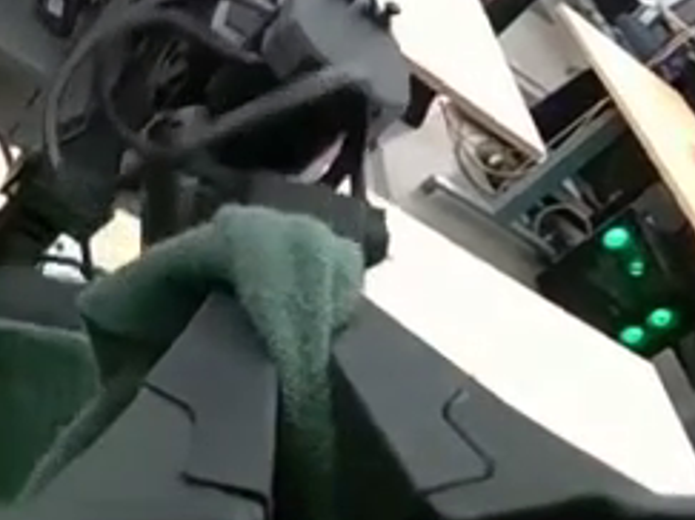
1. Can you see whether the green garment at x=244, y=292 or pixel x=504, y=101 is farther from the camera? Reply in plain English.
Pixel x=504, y=101 is the farther one.
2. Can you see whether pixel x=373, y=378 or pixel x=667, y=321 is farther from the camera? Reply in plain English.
Pixel x=667, y=321 is the farther one.
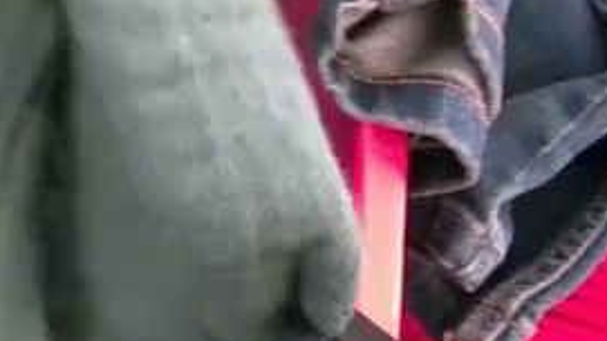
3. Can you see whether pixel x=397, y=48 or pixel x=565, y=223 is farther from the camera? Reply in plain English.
Pixel x=565, y=223 is the farther one.
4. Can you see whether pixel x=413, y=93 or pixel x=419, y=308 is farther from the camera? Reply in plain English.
Pixel x=419, y=308 is the farther one.
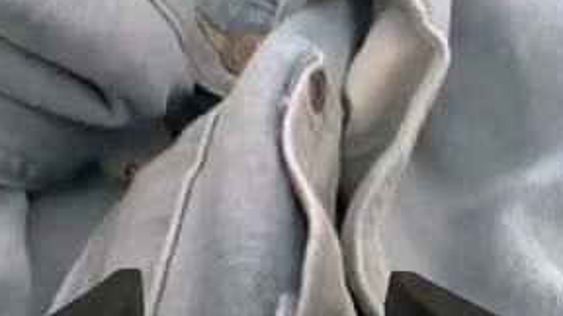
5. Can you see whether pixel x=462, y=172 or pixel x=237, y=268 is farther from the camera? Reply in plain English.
Pixel x=462, y=172 is the farther one.
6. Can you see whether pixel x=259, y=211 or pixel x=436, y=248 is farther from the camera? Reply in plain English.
Pixel x=436, y=248 is the farther one.
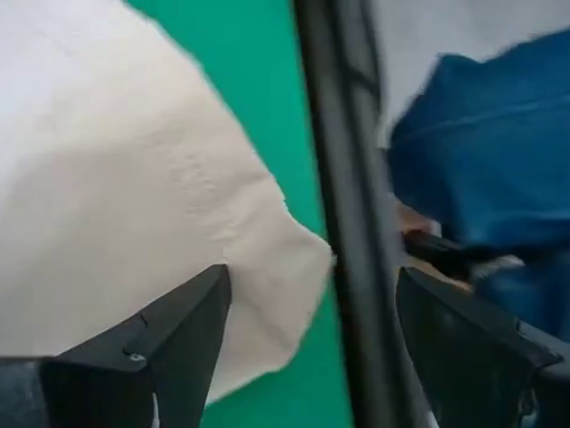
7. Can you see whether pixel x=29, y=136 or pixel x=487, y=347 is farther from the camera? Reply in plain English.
Pixel x=29, y=136 is the farther one.
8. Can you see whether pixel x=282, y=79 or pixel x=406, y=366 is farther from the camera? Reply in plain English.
Pixel x=282, y=79 is the farther one.
